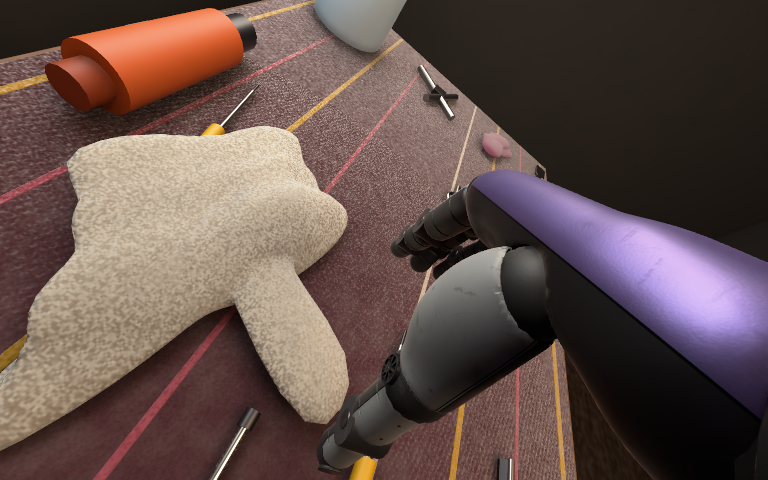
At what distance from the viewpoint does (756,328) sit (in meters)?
0.064

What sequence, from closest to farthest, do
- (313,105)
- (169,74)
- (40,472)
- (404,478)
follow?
1. (40,472)
2. (404,478)
3. (169,74)
4. (313,105)

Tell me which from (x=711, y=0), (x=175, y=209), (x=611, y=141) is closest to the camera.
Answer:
(x=175, y=209)

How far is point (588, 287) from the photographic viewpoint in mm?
93

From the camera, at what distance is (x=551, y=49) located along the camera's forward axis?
2.156 metres

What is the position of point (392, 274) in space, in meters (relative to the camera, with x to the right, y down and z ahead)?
(0.017, 0.069, 0.619)

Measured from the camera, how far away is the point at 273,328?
1.317 feet

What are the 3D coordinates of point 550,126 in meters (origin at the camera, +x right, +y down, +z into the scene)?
(1.346, -0.918, 2.485)

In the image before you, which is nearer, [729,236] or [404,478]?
[404,478]

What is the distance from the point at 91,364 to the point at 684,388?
0.442 meters

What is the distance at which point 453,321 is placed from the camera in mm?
129

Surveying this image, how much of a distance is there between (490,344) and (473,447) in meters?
0.523

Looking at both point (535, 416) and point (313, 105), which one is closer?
point (535, 416)

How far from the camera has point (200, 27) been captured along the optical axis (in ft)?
1.726

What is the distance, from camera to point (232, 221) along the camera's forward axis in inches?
16.88

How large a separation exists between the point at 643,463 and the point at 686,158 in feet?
10.651

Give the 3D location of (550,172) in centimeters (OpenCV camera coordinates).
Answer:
(148.0, -60.0, 273.2)

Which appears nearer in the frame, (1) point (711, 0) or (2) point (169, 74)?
(2) point (169, 74)

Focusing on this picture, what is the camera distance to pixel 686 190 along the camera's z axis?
248.7 cm

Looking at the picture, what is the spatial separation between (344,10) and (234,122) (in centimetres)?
57.2

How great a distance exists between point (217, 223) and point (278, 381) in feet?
0.732

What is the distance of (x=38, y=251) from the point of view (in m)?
0.350

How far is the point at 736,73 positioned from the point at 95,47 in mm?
3140
